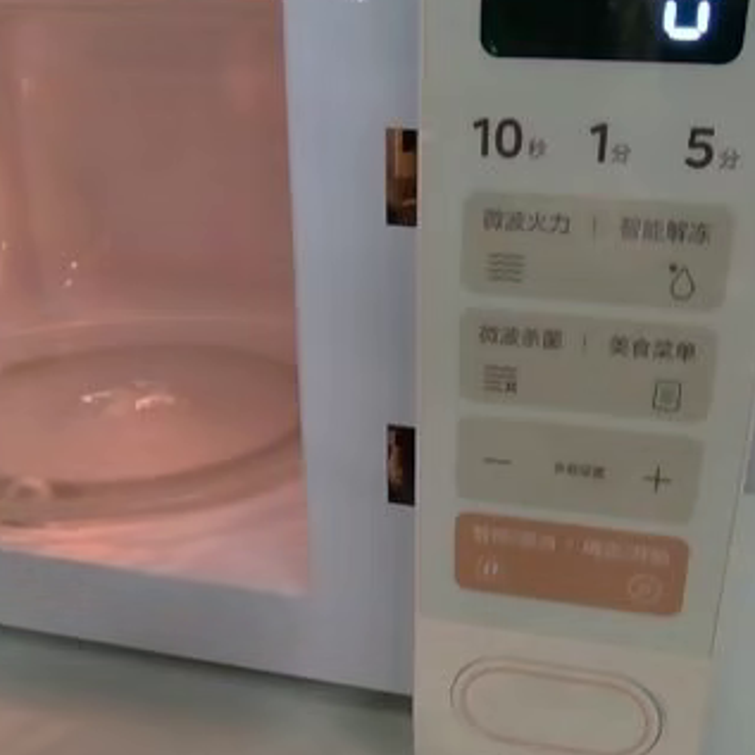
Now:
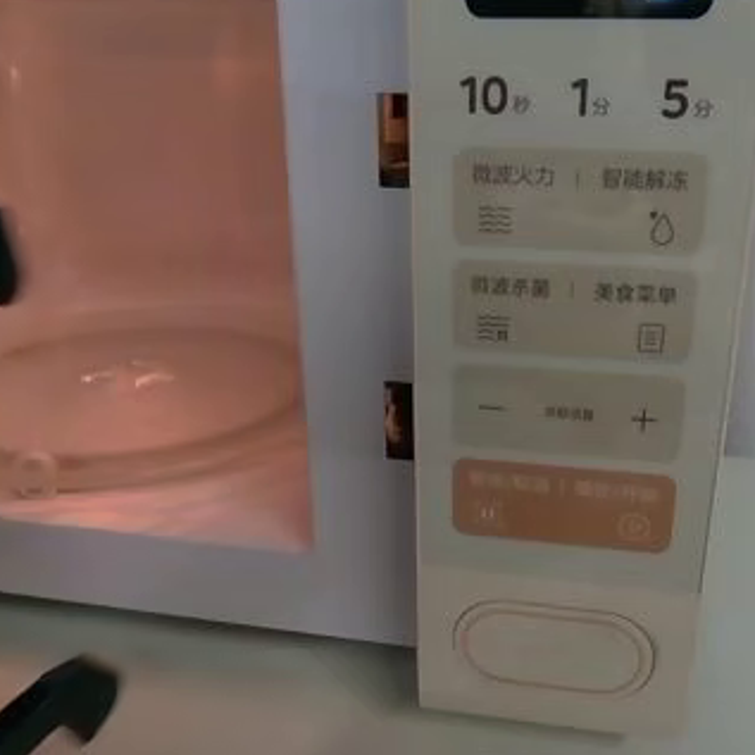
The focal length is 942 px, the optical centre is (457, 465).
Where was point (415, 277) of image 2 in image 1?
[421, 323]
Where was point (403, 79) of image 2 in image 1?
[413, 115]
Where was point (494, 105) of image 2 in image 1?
[508, 149]
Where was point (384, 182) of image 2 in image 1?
[391, 219]
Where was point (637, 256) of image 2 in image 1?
[655, 309]
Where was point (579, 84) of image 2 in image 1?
[599, 129]
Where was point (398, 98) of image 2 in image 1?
[408, 134]
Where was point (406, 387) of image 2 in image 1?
[409, 431]
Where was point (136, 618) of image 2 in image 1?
[127, 652]
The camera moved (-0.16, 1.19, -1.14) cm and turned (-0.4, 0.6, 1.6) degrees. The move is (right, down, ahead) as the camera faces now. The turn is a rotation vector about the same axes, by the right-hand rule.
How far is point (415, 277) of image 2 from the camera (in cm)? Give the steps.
In image 1: (421, 323)
Lens distortion: small
Without the rotation = (421, 323) rotated by (0.4, -0.6, -1.6) degrees = (407, 317)
Shift in y = 317 - 277 = 40 px
Pixels from centre = 317 - 465 = -148 px
Depth = (focal length * move down - pixels from centre * move ahead) / shift = (942 * 1.19 - (-148) * (-1.14)) / 40 = (1120.98 - 168.72) / 40 = 952.26 / 40 = 23.8 cm
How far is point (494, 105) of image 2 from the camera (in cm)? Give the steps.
In image 1: (508, 149)
Lens distortion: small
Without the rotation = (508, 149) rotated by (0.4, -0.6, -1.6) degrees = (489, 141)
Shift in y = 141 - 105 = 36 px
Pixels from centre = 141 - 465 = -324 px
Depth = (focal length * move down - pixels from centre * move ahead) / shift = (942 * 1.19 - (-324) * (-1.14)) / 36 = (1120.98 - 369.36) / 36 = 751.62 / 36 = 20.9 cm
